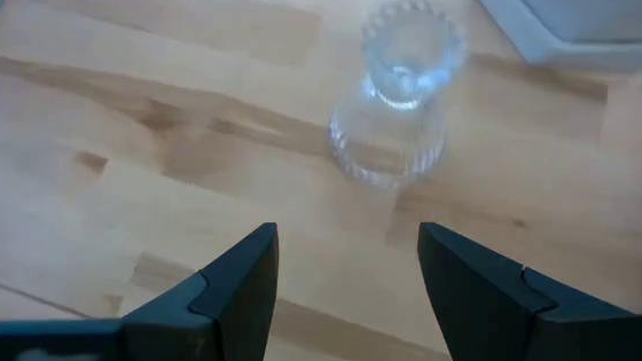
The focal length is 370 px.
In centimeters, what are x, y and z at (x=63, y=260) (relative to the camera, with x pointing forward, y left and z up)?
(21.3, 14.8, -4.6)

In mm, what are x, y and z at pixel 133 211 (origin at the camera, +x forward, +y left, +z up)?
(218, 110, -18)

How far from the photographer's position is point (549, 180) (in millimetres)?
207

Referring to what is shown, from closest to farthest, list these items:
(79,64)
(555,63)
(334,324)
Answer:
(334,324), (555,63), (79,64)

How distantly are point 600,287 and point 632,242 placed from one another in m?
0.031

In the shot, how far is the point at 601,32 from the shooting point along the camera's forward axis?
186 millimetres

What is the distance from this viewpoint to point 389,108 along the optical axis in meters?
0.224

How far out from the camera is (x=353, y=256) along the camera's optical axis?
0.670 ft

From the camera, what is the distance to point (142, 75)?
0.241 metres

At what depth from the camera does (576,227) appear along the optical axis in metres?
0.200

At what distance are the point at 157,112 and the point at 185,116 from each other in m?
0.018

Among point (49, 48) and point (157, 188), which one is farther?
point (49, 48)

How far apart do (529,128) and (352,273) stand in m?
0.132

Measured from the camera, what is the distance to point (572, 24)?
0.627ft

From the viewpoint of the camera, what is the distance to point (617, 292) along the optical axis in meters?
0.191

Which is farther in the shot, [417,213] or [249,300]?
[417,213]

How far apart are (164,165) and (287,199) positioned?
7.8 centimetres

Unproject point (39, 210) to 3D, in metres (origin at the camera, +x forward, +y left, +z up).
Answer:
(0.222, 0.169, -0.018)

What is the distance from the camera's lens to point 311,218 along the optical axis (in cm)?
21.1

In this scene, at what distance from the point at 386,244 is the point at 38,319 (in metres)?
0.198

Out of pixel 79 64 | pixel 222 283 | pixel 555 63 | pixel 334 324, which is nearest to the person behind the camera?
pixel 222 283

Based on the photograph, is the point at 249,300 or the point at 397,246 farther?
the point at 397,246
